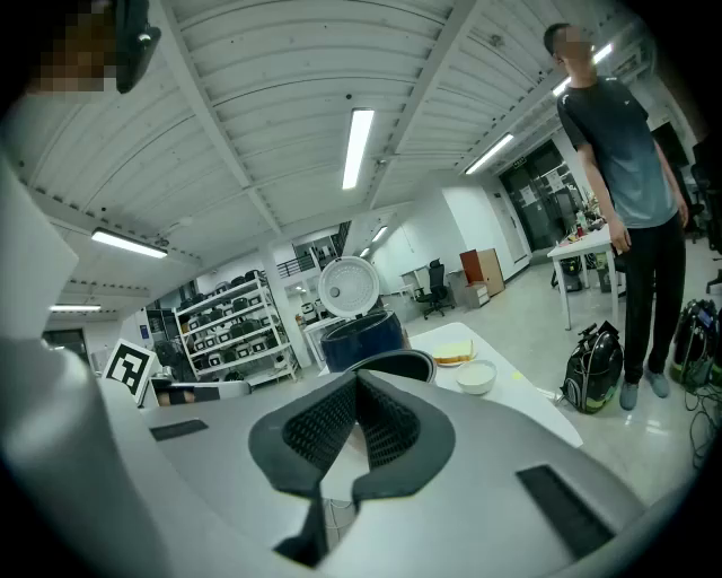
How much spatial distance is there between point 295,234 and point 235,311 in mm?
1930

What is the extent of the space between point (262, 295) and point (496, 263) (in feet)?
14.917

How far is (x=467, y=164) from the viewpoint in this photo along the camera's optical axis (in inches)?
108.42

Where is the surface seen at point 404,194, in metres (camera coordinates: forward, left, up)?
(3.669, -1.086, 2.156)

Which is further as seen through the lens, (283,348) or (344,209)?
(344,209)

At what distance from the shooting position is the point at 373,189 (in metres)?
3.046

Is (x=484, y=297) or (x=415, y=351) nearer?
(x=415, y=351)

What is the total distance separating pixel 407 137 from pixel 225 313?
13.824 ft

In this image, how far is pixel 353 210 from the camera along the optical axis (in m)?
3.614

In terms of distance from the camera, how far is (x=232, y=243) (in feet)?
10.017

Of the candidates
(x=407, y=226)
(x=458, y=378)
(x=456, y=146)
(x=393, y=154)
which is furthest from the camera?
(x=407, y=226)

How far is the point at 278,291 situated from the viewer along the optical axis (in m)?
3.193

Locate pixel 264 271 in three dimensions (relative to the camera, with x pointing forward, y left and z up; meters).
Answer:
(3.211, 1.910, 0.297)

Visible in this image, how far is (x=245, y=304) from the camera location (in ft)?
9.238

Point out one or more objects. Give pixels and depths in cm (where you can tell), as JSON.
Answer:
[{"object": "person", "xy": [626, 169]}, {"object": "pot", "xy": [403, 362], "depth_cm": 37.0}]

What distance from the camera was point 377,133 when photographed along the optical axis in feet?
5.835

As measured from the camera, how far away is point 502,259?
3.074 metres

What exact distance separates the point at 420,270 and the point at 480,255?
1552 mm
